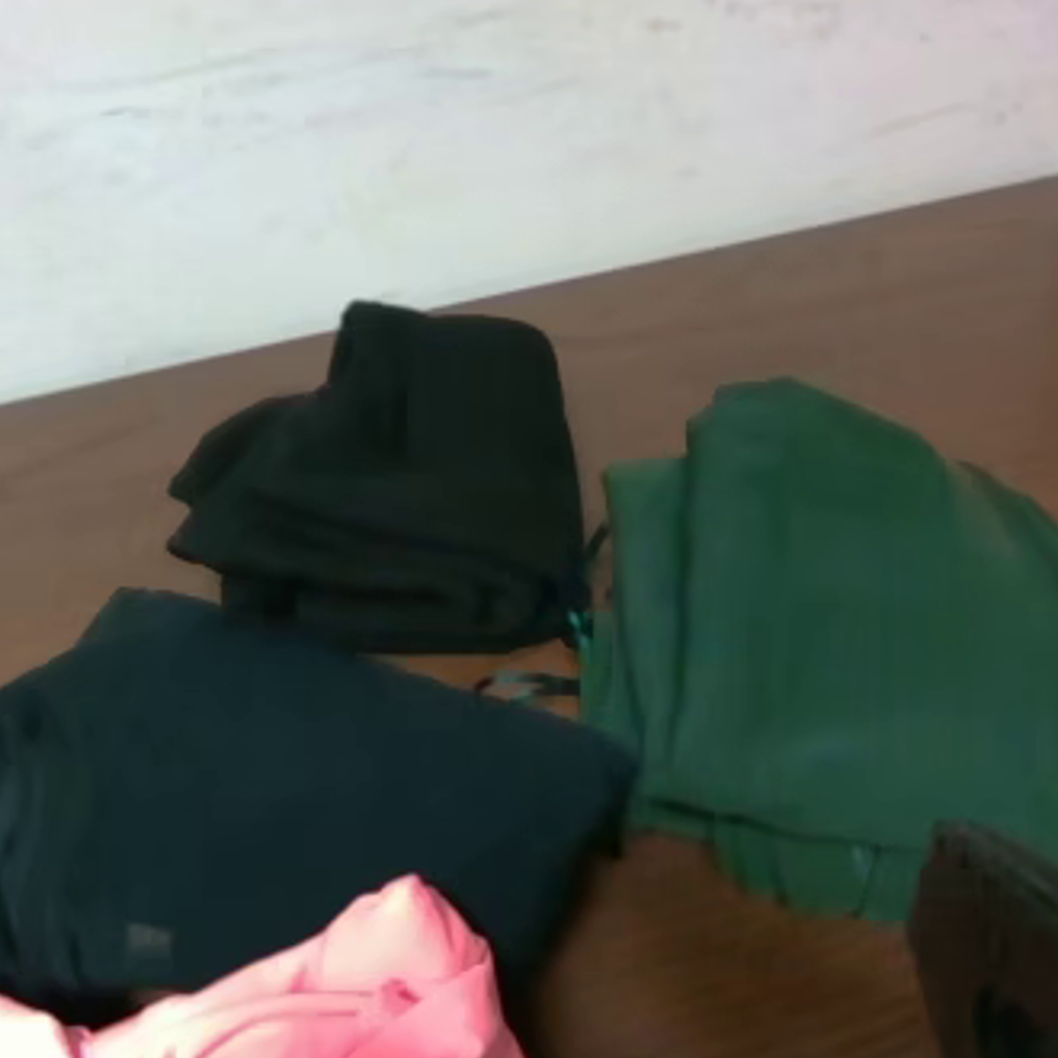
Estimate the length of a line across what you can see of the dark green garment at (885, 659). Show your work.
Physical span ≈ 13.8 cm
Opposite edges: (880, 918), (891, 425)
Span in the image = √((891 - 880)² + (918 - 425)²) = 493 px
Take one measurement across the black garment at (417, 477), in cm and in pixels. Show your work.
Physical span ≈ 16.2 cm
Opposite edges: (174, 477), (575, 477)
Span in the image = 575 - 174 = 401 px
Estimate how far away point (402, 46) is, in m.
0.555
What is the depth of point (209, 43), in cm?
53.9
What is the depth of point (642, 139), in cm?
60.1
